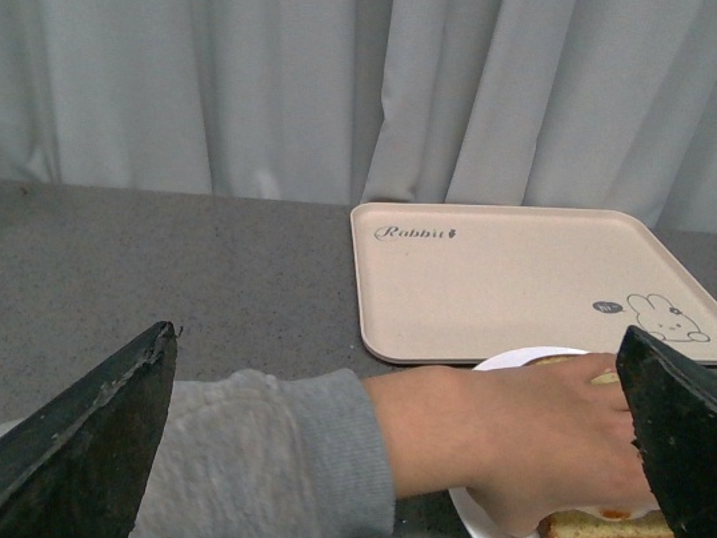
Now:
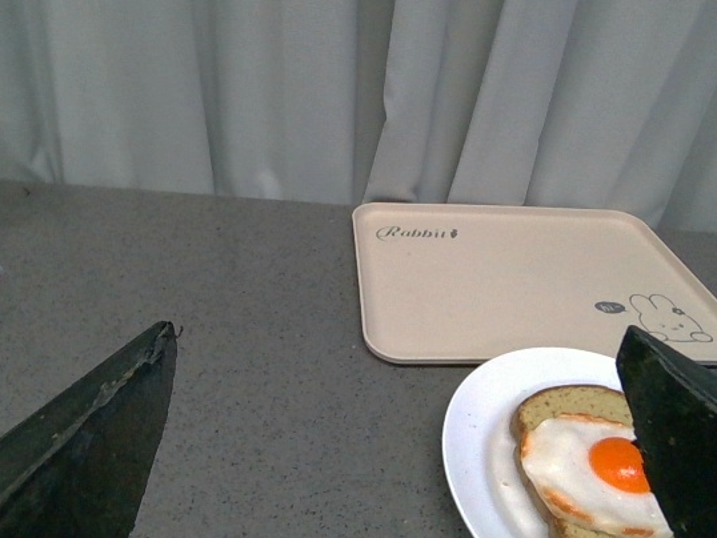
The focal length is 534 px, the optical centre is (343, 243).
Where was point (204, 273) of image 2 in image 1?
[202, 273]
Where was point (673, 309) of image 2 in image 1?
[671, 309]
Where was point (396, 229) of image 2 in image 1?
[394, 229]
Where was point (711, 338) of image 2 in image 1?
[708, 338]
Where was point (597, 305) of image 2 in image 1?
[595, 305]
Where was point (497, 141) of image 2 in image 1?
[495, 141]
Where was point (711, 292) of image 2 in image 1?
[708, 291]
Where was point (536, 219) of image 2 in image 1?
[534, 219]
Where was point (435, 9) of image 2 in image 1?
[433, 9]
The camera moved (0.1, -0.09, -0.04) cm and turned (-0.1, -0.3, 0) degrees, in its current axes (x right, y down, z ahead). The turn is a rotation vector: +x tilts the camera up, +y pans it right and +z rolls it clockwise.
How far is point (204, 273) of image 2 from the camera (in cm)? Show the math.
Same point in image 1: (202, 273)
Lens distortion: small
Corrected for the turn = (202, 273) rotated by (0.1, 0.3, 0) degrees = (205, 272)
Parallax in x = 205 - 204 = 1 px, too small to triangulate
Estimated depth ≈ 55.2 cm
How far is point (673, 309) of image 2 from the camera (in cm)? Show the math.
Same point in image 1: (671, 309)
Lens distortion: small
Corrected for the turn = (671, 309) rotated by (0.1, 0.3, 0) degrees = (675, 308)
Parallax in x = 675 - 673 = 2 px, too small to triangulate
Estimated depth ≈ 55.5 cm
